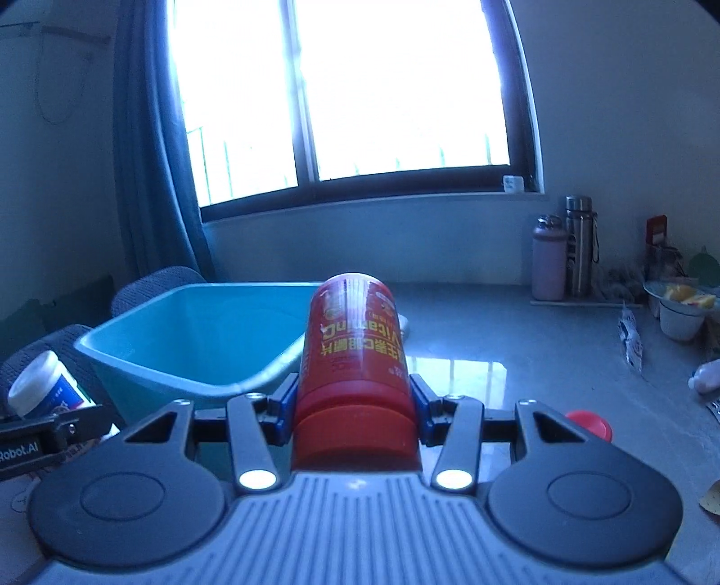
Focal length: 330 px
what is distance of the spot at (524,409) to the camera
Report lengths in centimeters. 8.0 centimeters
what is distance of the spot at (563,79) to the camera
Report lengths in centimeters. 58.1 centimeters
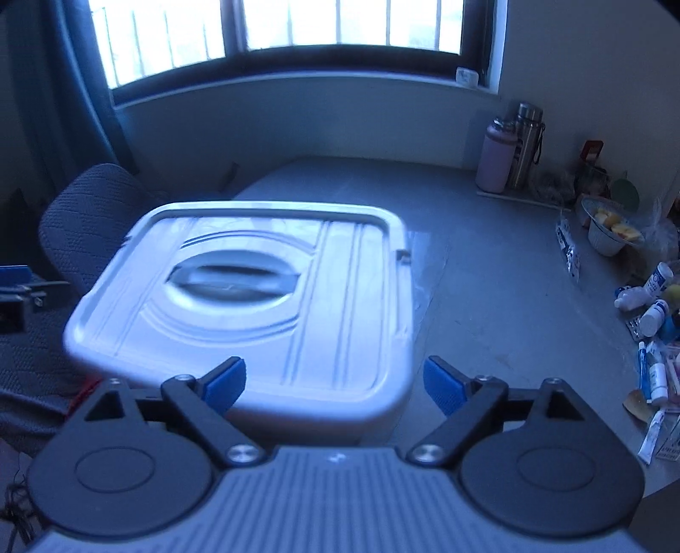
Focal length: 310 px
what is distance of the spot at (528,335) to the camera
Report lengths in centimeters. 43.2 centimeters
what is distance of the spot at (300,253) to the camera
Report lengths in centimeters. 29.4 centimeters
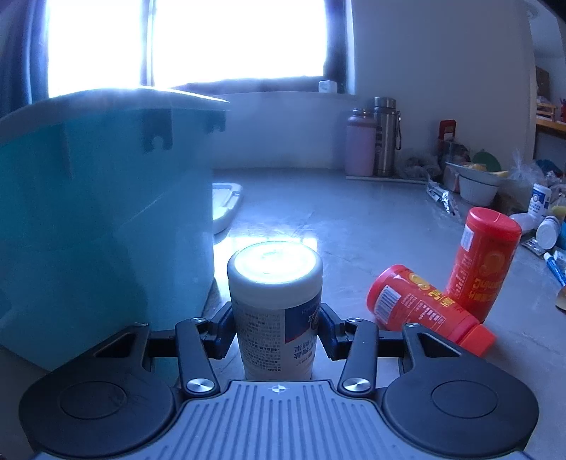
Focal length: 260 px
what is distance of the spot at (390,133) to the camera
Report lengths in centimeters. 68.6 centimeters
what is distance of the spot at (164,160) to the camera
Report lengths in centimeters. 12.3 centimeters
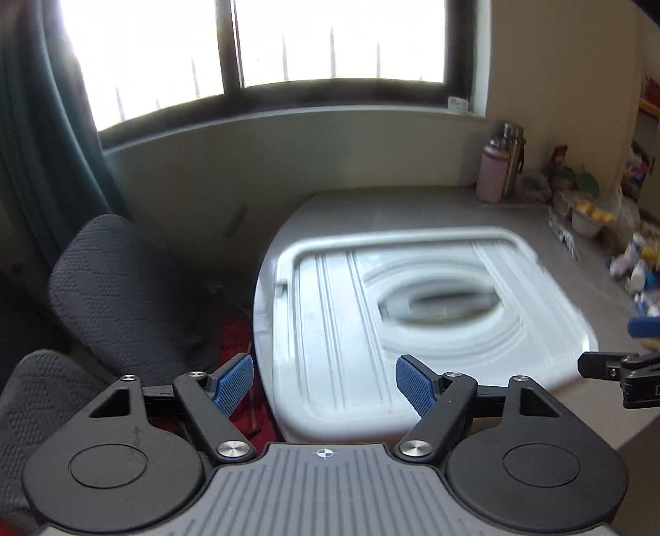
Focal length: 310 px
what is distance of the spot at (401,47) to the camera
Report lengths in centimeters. 77.0 centimeters
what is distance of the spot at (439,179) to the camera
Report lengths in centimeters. 90.0 centimeters
